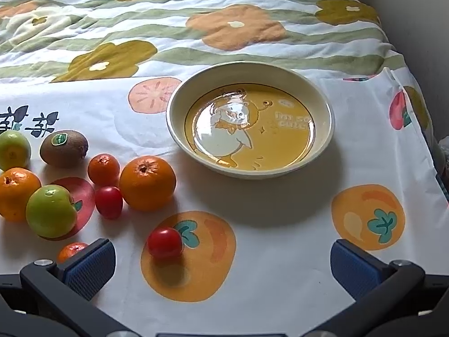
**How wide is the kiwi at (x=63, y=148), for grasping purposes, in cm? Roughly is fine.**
4 centimetres

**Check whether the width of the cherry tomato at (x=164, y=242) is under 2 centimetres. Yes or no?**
No

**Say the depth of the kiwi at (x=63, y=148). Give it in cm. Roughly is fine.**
36 centimetres

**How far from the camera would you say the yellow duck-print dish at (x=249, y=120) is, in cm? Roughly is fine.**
42 centimetres

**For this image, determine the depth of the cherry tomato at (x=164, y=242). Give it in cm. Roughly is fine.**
30 centimetres

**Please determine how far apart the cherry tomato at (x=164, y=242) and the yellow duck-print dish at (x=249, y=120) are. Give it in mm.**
198 millimetres

